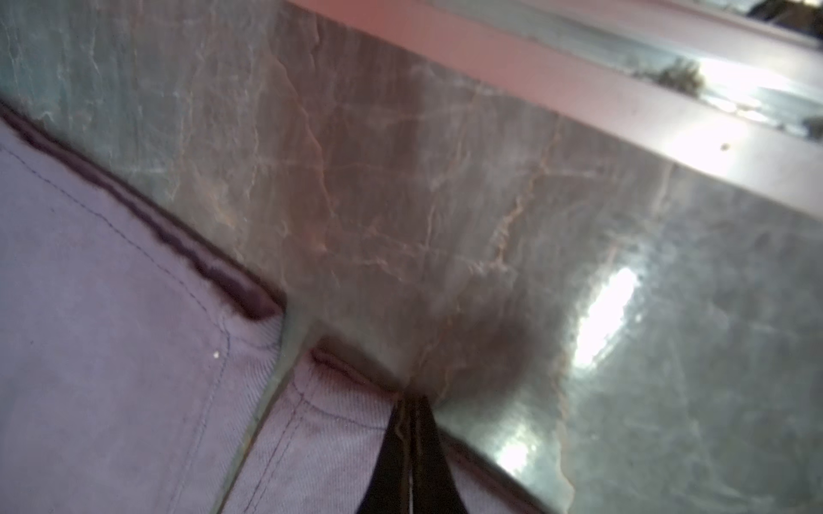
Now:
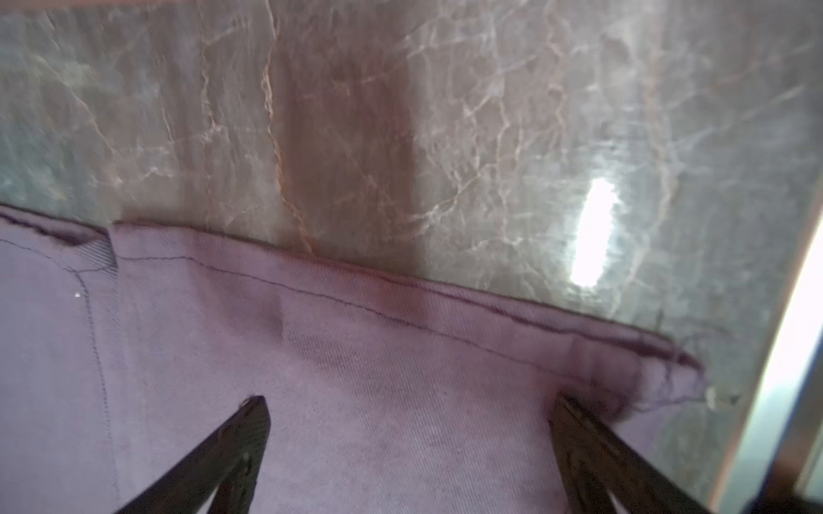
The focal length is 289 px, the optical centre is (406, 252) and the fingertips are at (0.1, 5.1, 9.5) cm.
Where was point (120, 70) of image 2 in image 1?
[393, 135]
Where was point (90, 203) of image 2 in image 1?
[266, 249]
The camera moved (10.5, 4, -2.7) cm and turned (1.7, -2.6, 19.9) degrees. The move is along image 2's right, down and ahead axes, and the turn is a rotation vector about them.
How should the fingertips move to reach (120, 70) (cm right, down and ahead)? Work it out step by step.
In image 1: (393, 135)
Lens distortion: small
With the camera's turn undone = (393, 135) rotated by (-1.7, 2.6, -19.9) degrees = (369, 154)
Parallax in x = 369 - 120 = 249 px
Pixels from centre = 369 - 406 = -37 px
Depth = (focal length * move right - pixels from centre * move ahead) / parallax = (289 * 10.5 - (-37) * (-2.7)) / 249 = (3034.5 - 99.9) / 249 = 2934.6 / 249 = 11.8 cm
Right of the camera ≈ -11.8 cm
Down from the camera ≈ -7.0 cm
Offset = (right, down, depth) - fingertips = (-11.8, -7.0, 11.8) - (0.1, 5.1, 9.5) = (-11.9, -12.1, 2.3) cm
Between the fingers? no
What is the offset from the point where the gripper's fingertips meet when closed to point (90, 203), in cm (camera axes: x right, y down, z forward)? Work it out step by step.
In image 1: (266, 249)
Lens distortion: small
With the camera's turn undone = (266, 249) rotated by (-1.7, 2.6, -19.9) degrees = (290, 302)
Parallax in x = 290 - 90 = 200 px
Pixels from centre = 290 - 406 = -116 px
Depth = (focal length * move right - pixels from centre * move ahead) / parallax = (289 * 10.5 - (-116) * (-2.7)) / 200 = (3034.5 - 313.2) / 200 = 2721.3 / 200 = 13.6 cm
Right of the camera = (x - centre x) * depth / focal length = (90 - 406) * 13.6 / 289 = -14.9 cm
Down from the camera = (y - centre y) * depth / focal length = (203 - 252) * 13.6 / 289 = -2.3 cm
Offset = (right, down, depth) - fingertips = (-14.9, -2.3, 13.6) - (0.1, 5.1, 9.5) = (-15.0, -7.4, 4.1) cm
Between the fingers? no
